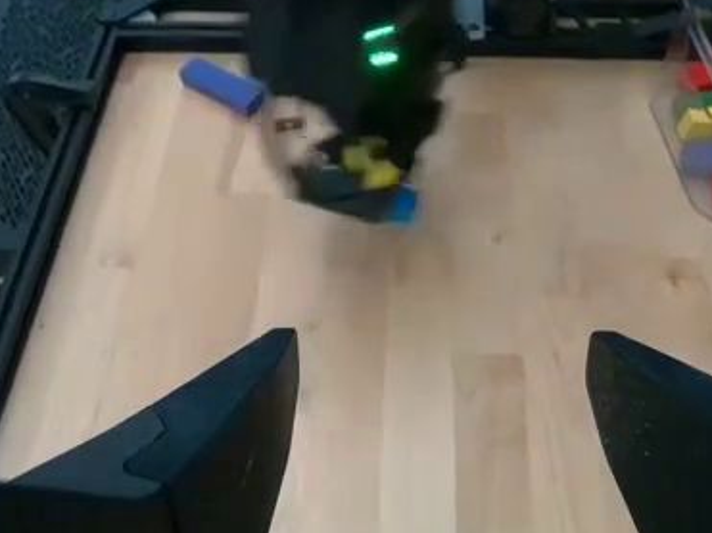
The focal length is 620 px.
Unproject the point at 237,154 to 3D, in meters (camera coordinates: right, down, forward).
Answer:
(-0.098, -0.093, 0.520)

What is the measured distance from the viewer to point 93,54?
55.9 centimetres

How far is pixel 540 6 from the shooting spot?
51.7 cm

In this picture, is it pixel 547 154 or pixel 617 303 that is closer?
pixel 617 303

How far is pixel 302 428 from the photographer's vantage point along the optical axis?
16.15 inches

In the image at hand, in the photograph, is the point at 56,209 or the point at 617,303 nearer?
the point at 617,303

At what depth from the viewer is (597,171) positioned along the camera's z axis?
1.614 feet

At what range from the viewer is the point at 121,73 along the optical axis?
57.0 cm

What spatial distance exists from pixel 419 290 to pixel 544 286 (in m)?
0.09

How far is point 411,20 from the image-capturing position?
265 millimetres

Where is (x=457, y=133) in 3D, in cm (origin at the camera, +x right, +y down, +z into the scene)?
(8.6, -11.2, 51.8)

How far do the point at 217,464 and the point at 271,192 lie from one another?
1.443 ft

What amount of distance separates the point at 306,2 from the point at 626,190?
33.3 cm

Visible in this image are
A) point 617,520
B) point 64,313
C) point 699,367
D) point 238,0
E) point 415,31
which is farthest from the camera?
point 238,0

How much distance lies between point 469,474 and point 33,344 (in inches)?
12.35

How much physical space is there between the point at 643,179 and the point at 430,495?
0.30 meters

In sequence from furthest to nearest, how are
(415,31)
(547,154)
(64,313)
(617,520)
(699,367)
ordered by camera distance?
(547,154) → (64,313) → (699,367) → (617,520) → (415,31)

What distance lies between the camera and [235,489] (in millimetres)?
76

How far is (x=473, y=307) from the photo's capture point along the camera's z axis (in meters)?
0.44

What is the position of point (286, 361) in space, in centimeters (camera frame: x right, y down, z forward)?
(-1.0, 1.4, 9.5)

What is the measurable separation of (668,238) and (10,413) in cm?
48.5

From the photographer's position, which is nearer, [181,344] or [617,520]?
[617,520]

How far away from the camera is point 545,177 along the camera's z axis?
0.49 meters
